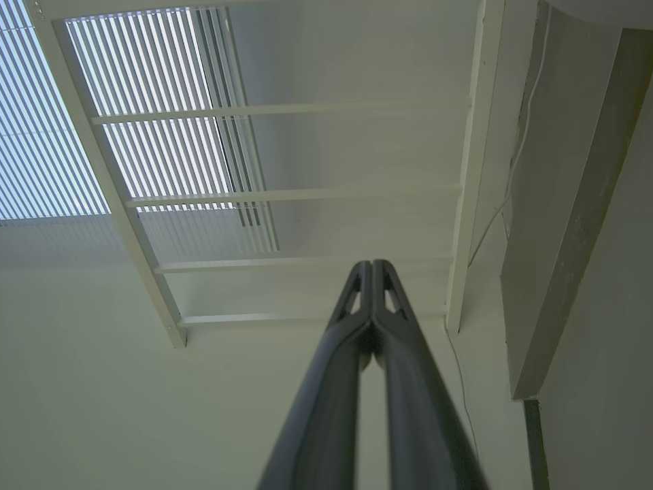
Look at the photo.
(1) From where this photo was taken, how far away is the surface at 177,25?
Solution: 0.727 m
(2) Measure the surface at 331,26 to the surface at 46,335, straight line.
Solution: 1.264 m
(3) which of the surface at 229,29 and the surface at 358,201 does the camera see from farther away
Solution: the surface at 358,201
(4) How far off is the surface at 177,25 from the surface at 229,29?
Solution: 0.111 m
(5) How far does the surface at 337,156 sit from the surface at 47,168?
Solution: 0.935 m
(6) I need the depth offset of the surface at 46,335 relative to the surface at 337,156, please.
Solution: 0.167 m
